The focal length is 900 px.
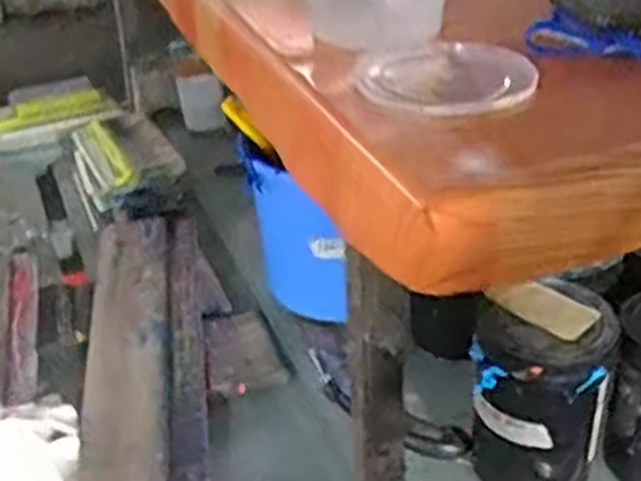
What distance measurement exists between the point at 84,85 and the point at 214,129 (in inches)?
15.03

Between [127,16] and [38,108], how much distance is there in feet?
0.790

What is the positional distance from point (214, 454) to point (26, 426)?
185 mm

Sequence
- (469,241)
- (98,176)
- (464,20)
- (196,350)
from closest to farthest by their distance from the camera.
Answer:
(469,241), (464,20), (196,350), (98,176)

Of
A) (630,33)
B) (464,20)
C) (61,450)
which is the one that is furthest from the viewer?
(61,450)

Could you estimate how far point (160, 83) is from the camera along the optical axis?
1.616 meters

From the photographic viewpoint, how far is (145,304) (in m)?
1.092

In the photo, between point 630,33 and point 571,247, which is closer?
point 571,247

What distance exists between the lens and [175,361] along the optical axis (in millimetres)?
967

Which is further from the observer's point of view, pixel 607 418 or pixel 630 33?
pixel 607 418

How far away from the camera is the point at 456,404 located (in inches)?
35.81

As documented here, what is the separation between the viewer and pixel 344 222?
1.787 ft

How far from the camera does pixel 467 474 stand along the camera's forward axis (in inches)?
31.35

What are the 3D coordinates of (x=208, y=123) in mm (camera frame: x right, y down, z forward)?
(-181, -190, 1448)

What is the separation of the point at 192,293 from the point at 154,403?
236 mm

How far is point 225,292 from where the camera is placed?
1122mm

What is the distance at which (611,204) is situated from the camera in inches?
18.93

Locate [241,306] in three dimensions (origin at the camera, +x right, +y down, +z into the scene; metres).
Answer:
(-0.095, 0.078, 1.074)

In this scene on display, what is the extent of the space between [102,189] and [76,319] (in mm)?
250

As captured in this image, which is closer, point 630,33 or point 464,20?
point 630,33

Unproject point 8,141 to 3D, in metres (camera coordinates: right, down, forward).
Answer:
(-0.544, -0.174, 1.562)

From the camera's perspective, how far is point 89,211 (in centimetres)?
126.4

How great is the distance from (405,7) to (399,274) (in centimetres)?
27.3
